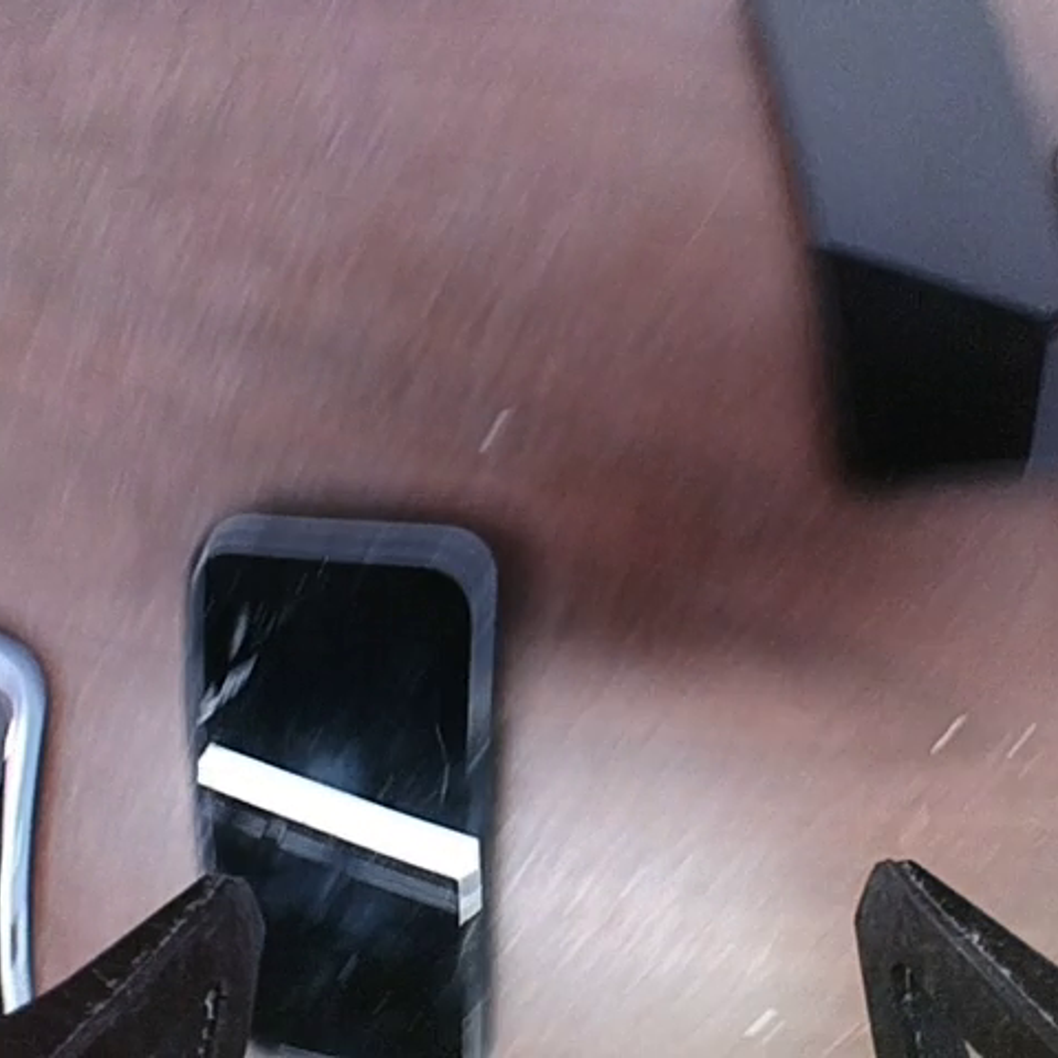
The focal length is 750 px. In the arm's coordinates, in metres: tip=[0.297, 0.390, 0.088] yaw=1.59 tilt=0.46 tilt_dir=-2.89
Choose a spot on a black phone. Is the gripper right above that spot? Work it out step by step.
Black phone: at (340, 633)
Spot straight below the gripper: (592, 770)
Offset right in the image ≈ -0.054 m
Offset up in the image ≈ 0.033 m
Image right, in the arm's axes = (cos(yaw), sin(yaw)) = (cos(1.59), sin(1.59)) = (-0.019, 1.000)
Image up, in the arm's axes = (-sin(yaw), cos(yaw)) = (-1.000, -0.019)
Move = offset right × image right + offset up × image up = -0.054 × (-0.019, 1.000) + 0.033 × (-1.000, -0.019) = (-0.032, -0.055) m
Target = tip + move = (0.297, 0.390) + (-0.032, -0.055) = (0.265, 0.335) m
Distance to move = √((-0.032)² + (-0.055)²) = 0.064 m
Lined up (within 0.02 m)? 0.064 ≥ 0.02, so no
